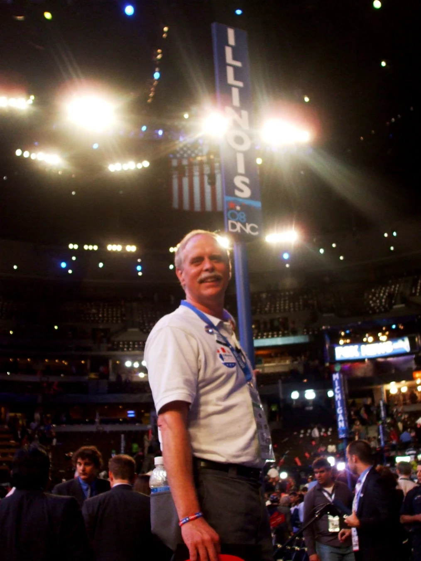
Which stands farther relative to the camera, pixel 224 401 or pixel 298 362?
pixel 298 362

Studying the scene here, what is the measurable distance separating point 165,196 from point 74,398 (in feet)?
44.0

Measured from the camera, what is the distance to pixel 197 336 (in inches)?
73.3

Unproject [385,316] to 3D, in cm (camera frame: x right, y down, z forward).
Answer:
(1202, 247, 3441)

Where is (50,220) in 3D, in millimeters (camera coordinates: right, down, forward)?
(-10355, -3908, 32344)

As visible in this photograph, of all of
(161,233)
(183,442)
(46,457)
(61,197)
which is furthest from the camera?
(161,233)

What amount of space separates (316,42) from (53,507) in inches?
610

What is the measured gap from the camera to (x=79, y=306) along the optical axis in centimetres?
3659

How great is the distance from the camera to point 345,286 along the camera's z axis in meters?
37.8

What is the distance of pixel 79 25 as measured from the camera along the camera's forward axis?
13.8 meters

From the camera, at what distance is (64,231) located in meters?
33.9

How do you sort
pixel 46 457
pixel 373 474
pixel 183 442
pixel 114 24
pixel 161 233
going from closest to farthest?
pixel 183 442
pixel 46 457
pixel 373 474
pixel 114 24
pixel 161 233

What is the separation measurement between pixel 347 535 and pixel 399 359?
1123 inches

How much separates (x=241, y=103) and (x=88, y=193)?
89.2 feet

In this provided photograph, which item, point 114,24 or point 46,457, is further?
point 114,24

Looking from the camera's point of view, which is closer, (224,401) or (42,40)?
(224,401)

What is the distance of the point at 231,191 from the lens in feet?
13.6

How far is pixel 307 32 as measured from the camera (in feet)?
48.0

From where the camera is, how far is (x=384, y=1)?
13.7 m

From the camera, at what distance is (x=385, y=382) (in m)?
30.6

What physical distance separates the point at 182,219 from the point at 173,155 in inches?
452

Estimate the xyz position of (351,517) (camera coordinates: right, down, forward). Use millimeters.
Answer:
(1281, 2152, 4543)

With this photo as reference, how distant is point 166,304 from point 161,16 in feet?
83.4
